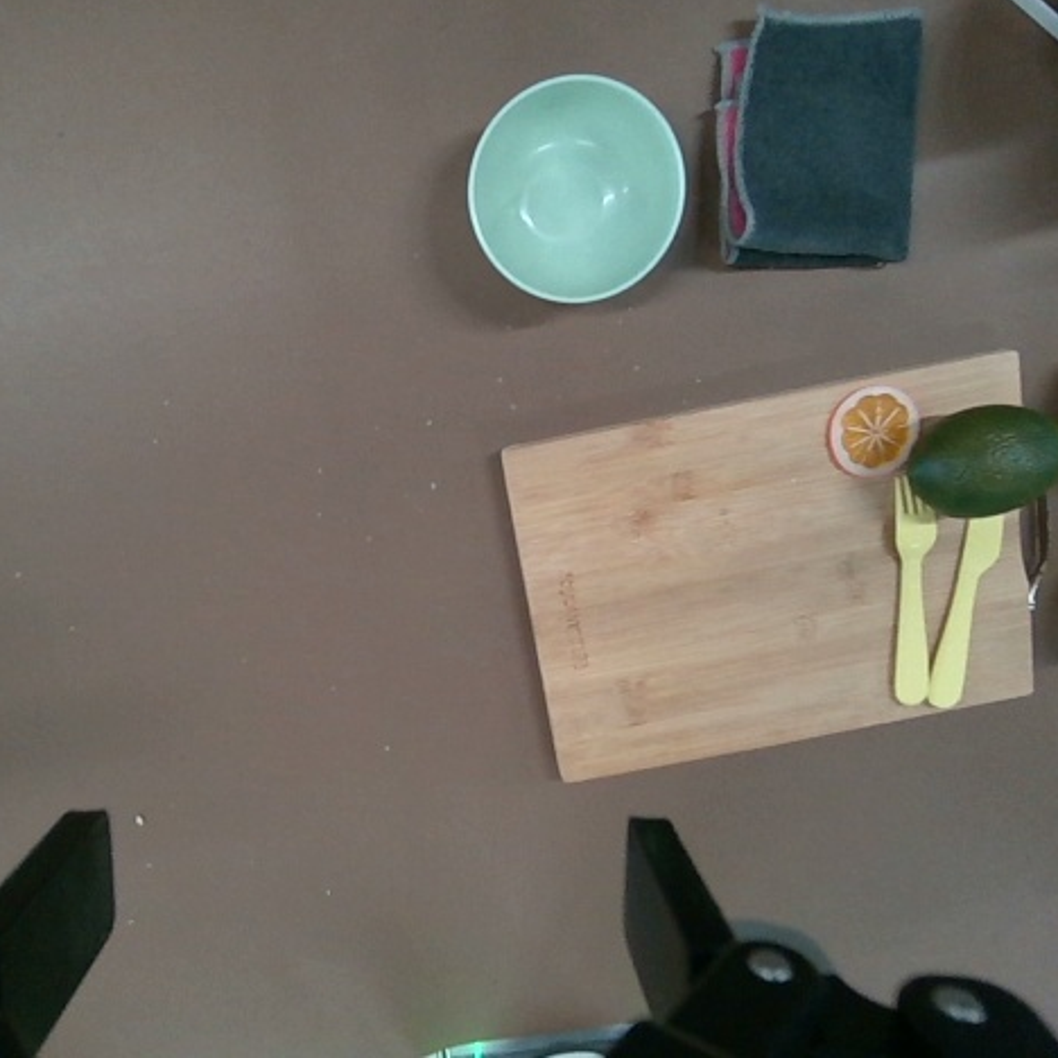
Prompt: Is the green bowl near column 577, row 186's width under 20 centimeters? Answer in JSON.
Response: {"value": true}

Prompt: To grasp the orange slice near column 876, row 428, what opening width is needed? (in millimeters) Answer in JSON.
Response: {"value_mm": 59}

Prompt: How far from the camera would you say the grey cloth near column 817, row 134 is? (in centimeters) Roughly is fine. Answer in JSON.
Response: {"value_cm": 51}

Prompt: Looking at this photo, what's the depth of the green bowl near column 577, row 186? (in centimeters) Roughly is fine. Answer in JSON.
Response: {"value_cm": 51}

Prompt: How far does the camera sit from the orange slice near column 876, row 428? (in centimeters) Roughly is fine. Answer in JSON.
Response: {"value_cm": 54}

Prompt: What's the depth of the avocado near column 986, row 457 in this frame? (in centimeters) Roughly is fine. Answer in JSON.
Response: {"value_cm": 50}

